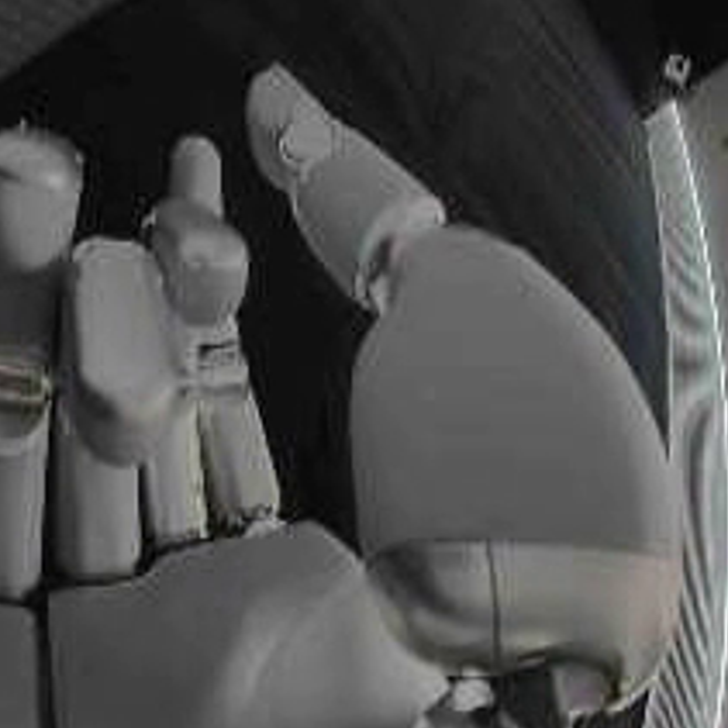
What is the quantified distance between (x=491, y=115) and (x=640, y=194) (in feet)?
3.86

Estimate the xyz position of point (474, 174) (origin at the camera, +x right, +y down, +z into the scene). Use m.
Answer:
(0.281, -0.365, 1.088)

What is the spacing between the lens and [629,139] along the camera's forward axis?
2001mm

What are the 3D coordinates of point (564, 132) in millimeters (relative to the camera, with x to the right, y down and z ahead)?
(728, -620, 1481)

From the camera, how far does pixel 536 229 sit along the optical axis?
122.8 cm

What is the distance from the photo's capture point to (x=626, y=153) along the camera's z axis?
1.91m

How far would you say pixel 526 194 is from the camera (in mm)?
1223

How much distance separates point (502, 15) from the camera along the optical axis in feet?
4.55

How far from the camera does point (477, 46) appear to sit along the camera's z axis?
1233 mm

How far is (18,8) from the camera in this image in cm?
14.1

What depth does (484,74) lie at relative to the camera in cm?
122.1

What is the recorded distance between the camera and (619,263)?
157.5 centimetres

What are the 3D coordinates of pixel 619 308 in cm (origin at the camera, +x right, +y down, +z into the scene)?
(89.0, -12.3, 149.8)

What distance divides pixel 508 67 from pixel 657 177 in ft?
4.38
